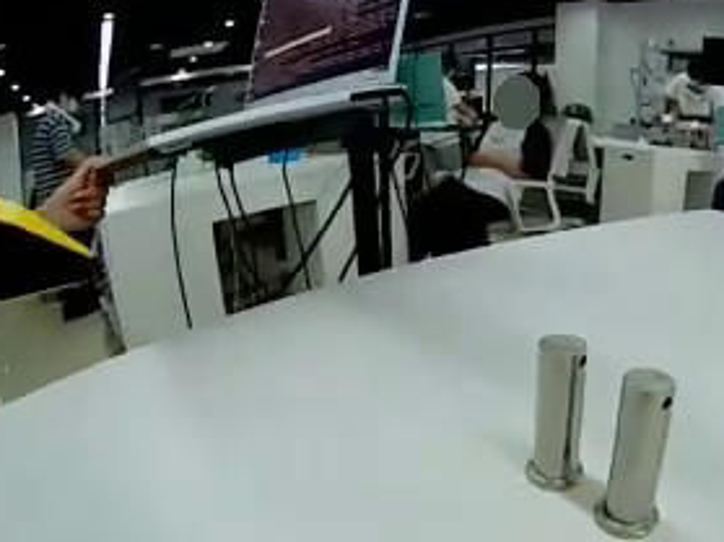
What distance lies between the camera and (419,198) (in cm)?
232.4

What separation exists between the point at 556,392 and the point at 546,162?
2431 mm

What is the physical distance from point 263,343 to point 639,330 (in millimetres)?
276

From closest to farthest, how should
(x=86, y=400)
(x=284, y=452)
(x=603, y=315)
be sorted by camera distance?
(x=284, y=452)
(x=86, y=400)
(x=603, y=315)

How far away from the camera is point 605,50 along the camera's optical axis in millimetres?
5415

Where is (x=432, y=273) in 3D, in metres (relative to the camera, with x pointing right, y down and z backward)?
(0.067, 0.002, -0.532)

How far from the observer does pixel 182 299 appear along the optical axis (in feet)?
6.036

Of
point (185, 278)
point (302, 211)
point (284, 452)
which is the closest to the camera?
point (284, 452)

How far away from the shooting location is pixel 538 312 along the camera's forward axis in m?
0.408

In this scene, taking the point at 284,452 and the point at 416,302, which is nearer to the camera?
the point at 284,452

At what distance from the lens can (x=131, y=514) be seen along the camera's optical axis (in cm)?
22.5

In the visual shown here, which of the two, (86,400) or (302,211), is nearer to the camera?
(86,400)

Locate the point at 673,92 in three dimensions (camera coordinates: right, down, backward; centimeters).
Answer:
(233.7, -158.7, -377.6)

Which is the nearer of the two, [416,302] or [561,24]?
[416,302]

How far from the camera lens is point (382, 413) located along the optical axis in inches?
11.32

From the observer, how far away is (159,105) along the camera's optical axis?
5.187 metres

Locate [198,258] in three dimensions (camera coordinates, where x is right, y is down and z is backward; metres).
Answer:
(-0.585, -0.069, -1.919)

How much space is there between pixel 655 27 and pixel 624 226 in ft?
18.317

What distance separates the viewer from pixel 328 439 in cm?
26.8

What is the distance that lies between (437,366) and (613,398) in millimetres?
110

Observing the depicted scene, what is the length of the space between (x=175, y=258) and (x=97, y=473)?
5.615 feet

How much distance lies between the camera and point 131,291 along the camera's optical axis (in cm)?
188.4

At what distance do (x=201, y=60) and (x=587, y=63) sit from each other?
3933mm
